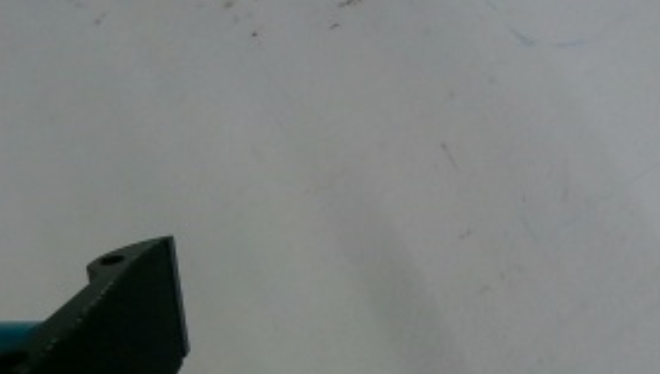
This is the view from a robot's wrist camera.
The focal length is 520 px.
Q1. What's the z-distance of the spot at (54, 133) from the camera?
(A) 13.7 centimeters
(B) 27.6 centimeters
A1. B

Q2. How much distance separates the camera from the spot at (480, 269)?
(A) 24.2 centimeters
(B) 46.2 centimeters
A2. A

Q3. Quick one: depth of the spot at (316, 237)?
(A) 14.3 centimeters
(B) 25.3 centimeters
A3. B

